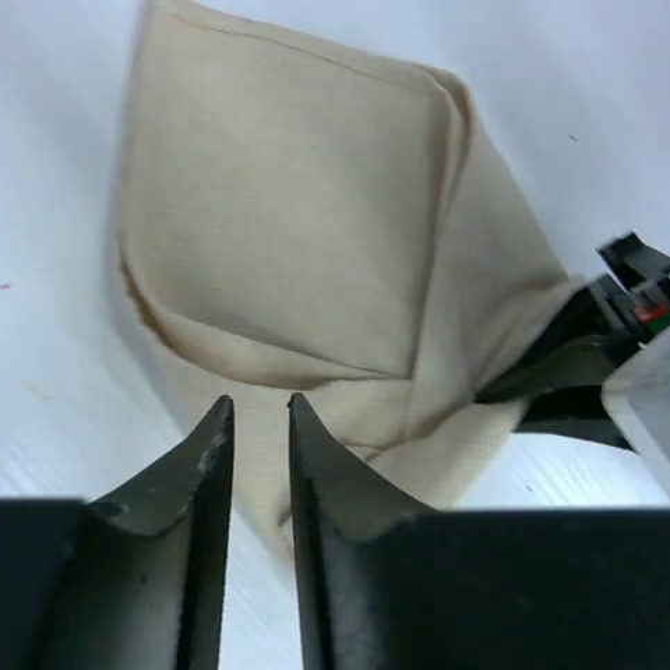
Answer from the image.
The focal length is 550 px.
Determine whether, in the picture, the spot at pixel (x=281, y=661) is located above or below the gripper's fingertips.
below

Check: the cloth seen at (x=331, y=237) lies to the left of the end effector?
no

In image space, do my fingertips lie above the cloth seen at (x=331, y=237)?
no

